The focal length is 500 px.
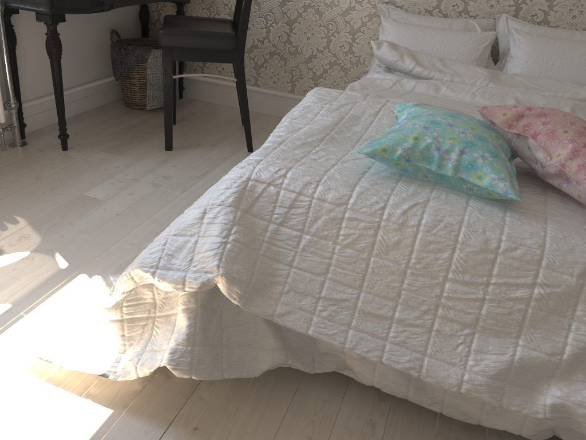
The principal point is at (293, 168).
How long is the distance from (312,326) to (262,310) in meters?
0.11

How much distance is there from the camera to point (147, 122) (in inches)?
111

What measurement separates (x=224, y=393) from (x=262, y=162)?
562 millimetres

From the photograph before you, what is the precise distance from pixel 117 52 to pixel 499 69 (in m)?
1.99

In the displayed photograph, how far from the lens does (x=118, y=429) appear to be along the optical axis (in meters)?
1.10

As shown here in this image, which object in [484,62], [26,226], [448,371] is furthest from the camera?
[484,62]

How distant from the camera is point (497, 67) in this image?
2398mm

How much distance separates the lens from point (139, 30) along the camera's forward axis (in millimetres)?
3203

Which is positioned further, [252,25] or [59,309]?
[252,25]

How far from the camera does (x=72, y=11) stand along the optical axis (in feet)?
6.99

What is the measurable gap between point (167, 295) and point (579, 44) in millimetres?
1991

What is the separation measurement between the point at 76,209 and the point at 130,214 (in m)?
0.21

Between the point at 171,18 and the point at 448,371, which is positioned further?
the point at 171,18

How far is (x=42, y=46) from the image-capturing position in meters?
2.52

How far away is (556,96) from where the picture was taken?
6.54ft

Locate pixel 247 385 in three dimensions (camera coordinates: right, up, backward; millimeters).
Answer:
(-112, -531, -1241)

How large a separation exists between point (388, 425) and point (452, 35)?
174cm

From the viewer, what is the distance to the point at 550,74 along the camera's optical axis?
7.12 ft

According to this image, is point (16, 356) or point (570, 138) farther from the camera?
point (16, 356)

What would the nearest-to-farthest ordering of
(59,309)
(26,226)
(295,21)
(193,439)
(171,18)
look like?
(193,439), (59,309), (26,226), (171,18), (295,21)

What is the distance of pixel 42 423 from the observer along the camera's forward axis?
1.10m

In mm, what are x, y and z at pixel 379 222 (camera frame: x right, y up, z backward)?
(190, -117, -1104)

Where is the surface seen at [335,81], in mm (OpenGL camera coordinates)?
(242, 503, -2906)
